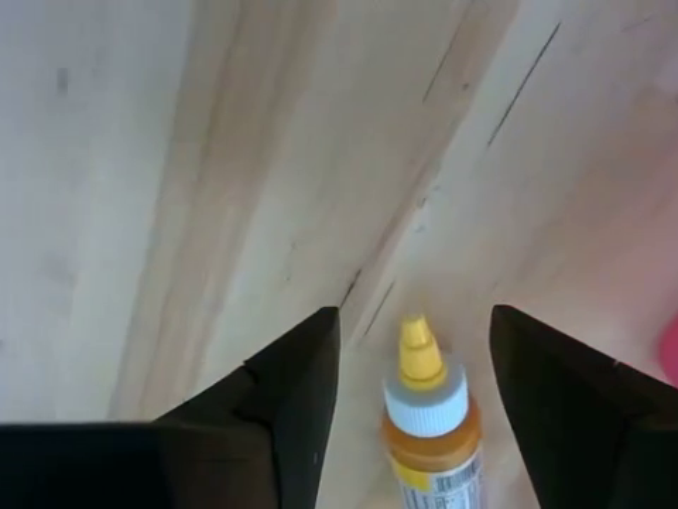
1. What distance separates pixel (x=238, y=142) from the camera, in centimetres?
12.7
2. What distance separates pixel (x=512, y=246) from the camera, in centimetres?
14.5
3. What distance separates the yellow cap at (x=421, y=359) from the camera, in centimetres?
13.8
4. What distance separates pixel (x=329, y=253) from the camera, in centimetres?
14.5
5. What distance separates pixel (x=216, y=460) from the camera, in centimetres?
4.5
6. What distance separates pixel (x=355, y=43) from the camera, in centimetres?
11.5
